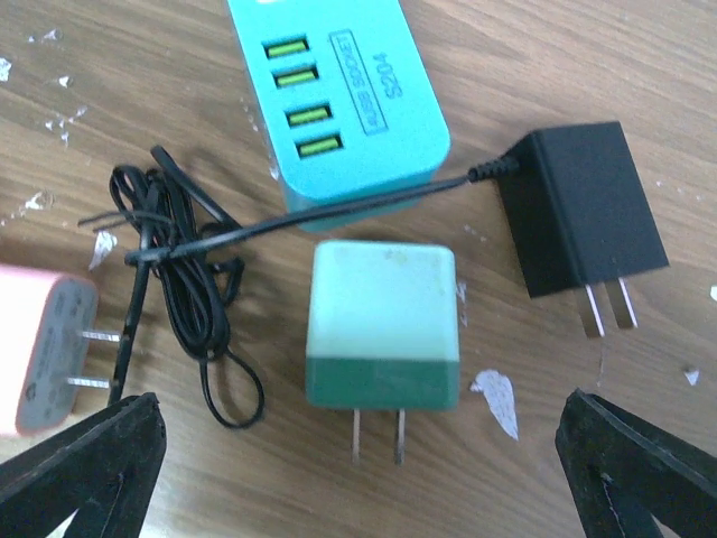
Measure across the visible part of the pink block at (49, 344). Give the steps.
Real span ≈ 4.2 cm
Endpoints: (49, 271), (49, 428)
Span in the image = 428 − 271 = 157 px
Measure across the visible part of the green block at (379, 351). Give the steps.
Real span ≈ 4.0 cm
Endpoints: (306, 348), (459, 355)
Span in the image = √((459 − 306)² + (355 − 348)²) = 153 px
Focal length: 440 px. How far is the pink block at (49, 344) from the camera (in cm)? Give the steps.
Distance from the camera = focal length × real span / span in the image = 440 × 4.2 / 157 = 11.8 cm
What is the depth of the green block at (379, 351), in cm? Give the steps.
Distance from the camera = focal length × real span / span in the image = 440 × 4.0 / 153 = 11.5 cm
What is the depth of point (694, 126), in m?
0.169
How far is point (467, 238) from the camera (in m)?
0.150
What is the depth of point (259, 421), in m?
0.133
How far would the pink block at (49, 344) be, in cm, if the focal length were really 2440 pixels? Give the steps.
Distance from the camera = focal length × real span / span in the image = 2440 × 4.2 / 157 = 65.3 cm
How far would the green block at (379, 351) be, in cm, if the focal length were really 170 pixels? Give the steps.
Distance from the camera = focal length × real span / span in the image = 170 × 4.0 / 153 = 4.4 cm
